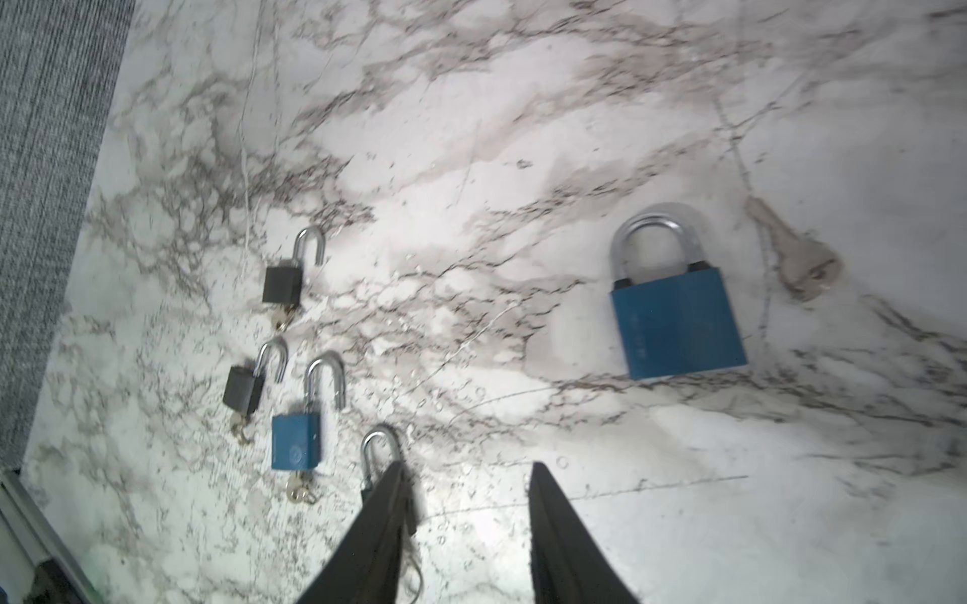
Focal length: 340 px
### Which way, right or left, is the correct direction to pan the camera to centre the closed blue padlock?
right

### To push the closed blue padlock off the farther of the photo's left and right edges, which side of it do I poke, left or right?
right

